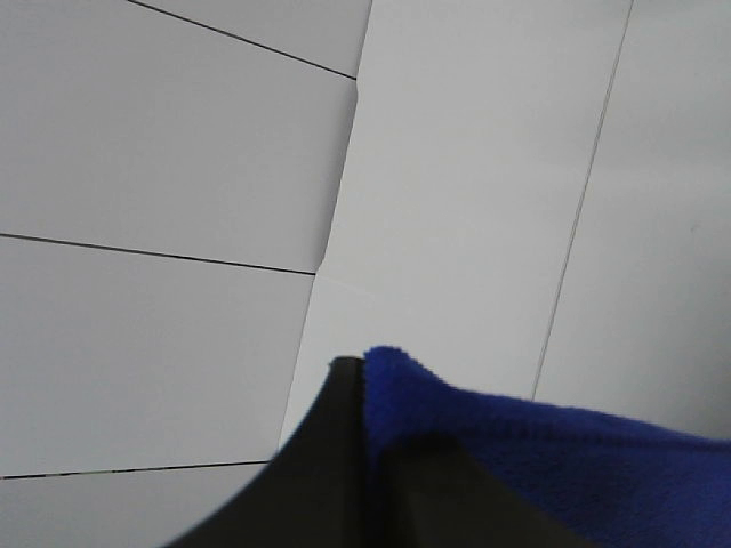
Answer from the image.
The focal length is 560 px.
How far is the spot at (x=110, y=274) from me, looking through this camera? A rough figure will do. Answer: about 38 inches
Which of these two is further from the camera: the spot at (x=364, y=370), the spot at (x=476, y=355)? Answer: the spot at (x=476, y=355)
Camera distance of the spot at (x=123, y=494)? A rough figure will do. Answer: about 42 inches
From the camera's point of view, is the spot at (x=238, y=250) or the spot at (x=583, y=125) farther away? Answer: the spot at (x=238, y=250)
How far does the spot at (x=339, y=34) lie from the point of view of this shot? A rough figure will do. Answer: about 42 inches
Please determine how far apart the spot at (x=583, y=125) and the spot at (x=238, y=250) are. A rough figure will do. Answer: about 26 inches
